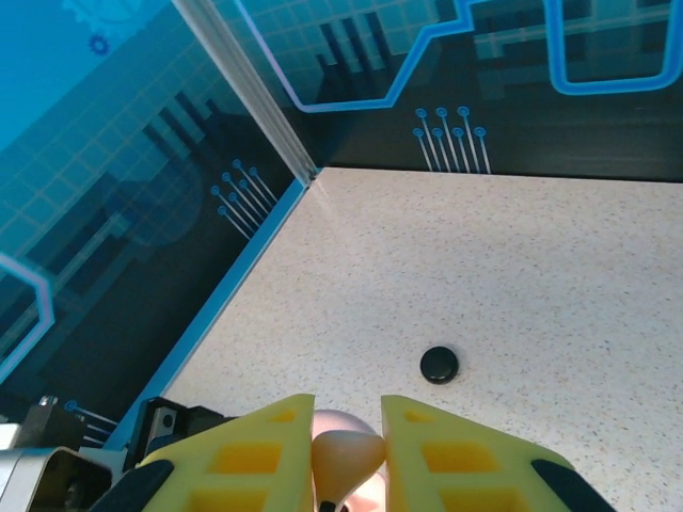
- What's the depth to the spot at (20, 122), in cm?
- About 57.2 cm.
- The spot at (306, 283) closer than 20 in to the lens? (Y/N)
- N.
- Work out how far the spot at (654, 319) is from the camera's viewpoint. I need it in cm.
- Approximately 46.5 cm.
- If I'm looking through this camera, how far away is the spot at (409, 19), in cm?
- I'd estimate 56.4 cm.
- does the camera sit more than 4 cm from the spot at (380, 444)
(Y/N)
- Y.
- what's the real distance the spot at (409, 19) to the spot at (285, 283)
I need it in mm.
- It comes to 463 mm.
